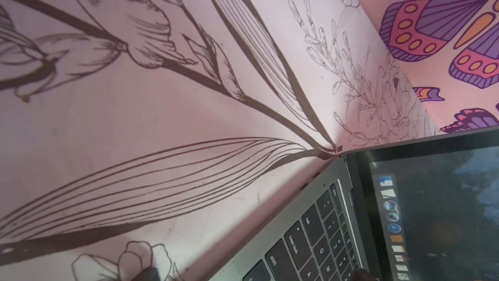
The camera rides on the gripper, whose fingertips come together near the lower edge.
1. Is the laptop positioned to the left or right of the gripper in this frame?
right
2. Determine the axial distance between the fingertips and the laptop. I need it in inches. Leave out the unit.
2.3
